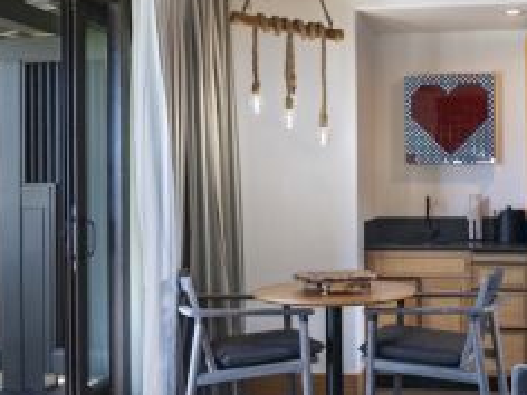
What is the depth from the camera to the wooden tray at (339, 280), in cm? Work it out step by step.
Edges: (293, 278), (375, 277)
Real span across the view ≈ 37.9 cm
Span in pixels = √((375 − 293)² + (278 − 277)²) = 82 px
Focal length ≈ 820 px
Distance from the camera = focal length × real span / span in pixels = 820 × 37.9 / 82 = 379.0 cm
